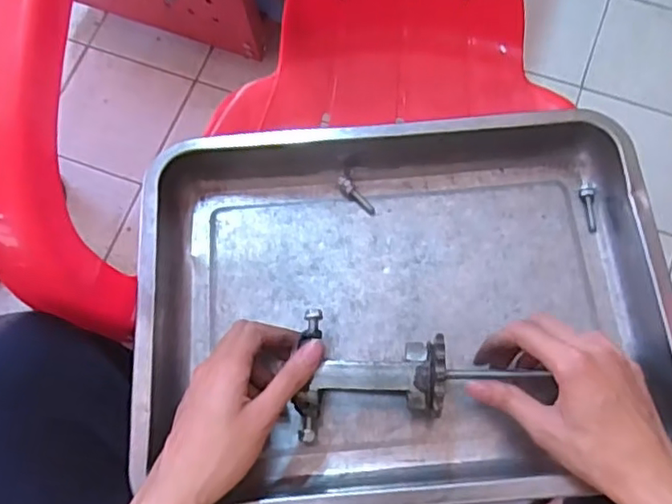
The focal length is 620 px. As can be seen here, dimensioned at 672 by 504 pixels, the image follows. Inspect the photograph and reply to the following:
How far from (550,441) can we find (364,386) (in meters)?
0.125

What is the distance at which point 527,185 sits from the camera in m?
0.529

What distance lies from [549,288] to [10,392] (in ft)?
1.292

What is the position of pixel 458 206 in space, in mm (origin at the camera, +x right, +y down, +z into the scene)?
(105, -39, 524)

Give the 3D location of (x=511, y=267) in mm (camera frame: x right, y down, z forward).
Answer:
(144, 13, 501)

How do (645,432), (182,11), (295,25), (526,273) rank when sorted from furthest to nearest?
(182,11)
(295,25)
(526,273)
(645,432)

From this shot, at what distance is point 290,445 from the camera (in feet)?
1.521

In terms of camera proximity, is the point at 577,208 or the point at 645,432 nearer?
the point at 645,432

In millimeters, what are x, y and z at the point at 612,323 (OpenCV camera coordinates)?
(216, 56, 477)

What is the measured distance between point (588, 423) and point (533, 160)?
0.790 ft

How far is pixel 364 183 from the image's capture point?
53.3 cm

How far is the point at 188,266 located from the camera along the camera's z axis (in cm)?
51.2

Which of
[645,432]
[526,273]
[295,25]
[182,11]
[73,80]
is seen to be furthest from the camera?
[73,80]

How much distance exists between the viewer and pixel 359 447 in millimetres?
461

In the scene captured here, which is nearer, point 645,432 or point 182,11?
point 645,432

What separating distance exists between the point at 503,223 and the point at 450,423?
0.563 feet

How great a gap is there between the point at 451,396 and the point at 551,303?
110 millimetres

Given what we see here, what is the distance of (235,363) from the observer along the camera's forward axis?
0.414m

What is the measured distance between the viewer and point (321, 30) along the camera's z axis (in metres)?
0.581

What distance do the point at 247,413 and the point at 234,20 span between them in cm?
68.1

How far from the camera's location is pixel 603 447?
36.9 cm

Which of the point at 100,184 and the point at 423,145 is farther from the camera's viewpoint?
the point at 100,184

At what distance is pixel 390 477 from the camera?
44.7cm
